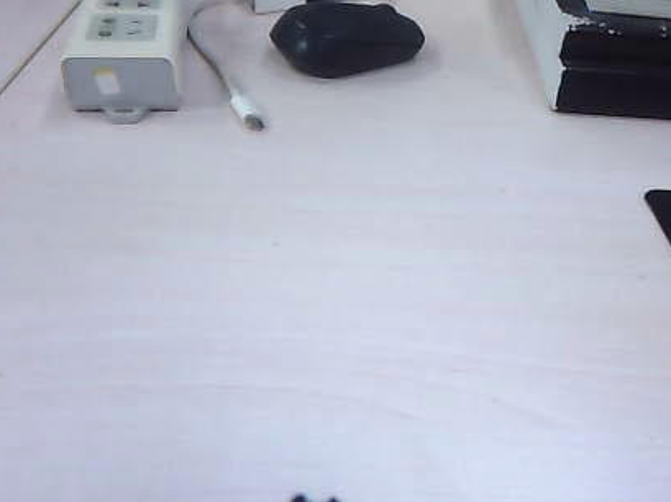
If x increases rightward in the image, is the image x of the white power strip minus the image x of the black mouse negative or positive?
Negative
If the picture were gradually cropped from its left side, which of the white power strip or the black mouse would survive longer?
The black mouse
